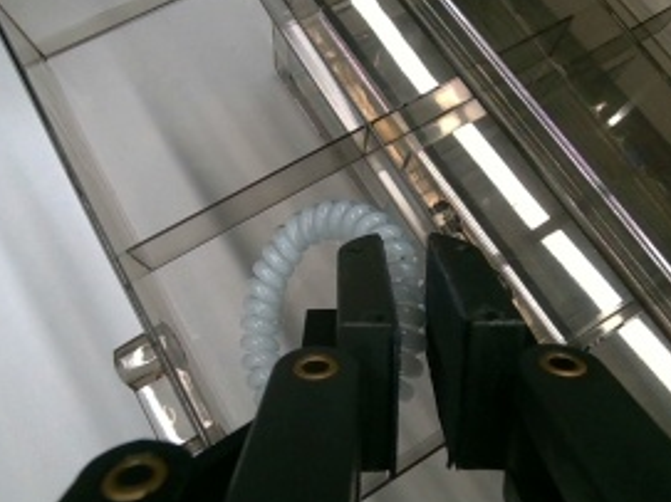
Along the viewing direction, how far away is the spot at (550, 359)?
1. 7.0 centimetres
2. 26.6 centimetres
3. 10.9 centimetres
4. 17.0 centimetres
1
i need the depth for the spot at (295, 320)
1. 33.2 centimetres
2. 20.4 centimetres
2
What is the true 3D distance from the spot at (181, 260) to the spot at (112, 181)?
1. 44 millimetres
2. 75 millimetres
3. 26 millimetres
1
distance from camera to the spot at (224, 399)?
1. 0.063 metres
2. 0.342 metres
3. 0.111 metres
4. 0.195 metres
4
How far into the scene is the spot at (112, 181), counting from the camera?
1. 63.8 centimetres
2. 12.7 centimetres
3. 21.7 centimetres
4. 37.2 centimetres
3
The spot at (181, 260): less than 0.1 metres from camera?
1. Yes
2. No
2
